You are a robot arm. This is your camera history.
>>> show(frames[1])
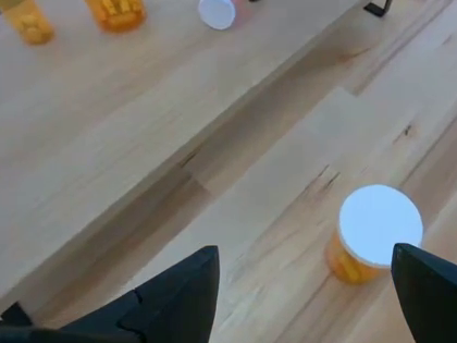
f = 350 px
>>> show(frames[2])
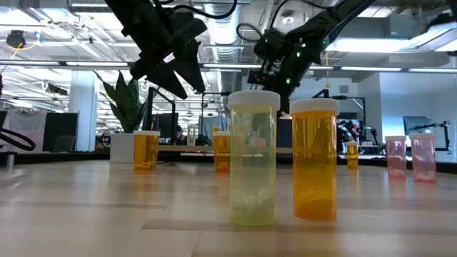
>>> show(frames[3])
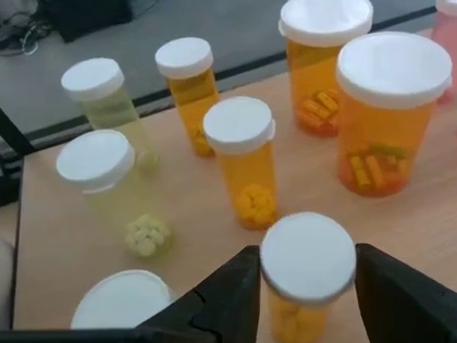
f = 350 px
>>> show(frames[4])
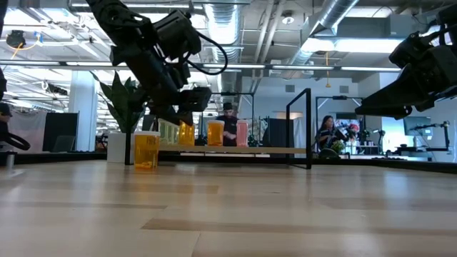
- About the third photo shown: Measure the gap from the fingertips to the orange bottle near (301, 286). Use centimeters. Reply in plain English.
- Roughly 2.0 centimeters.
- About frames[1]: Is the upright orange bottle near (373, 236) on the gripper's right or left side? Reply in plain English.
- Hmm, right.
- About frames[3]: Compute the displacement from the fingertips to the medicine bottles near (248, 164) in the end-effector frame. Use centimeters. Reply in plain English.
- It's 2.1 centimeters left, 2.1 centimeters up and 4.1 centimeters forward.
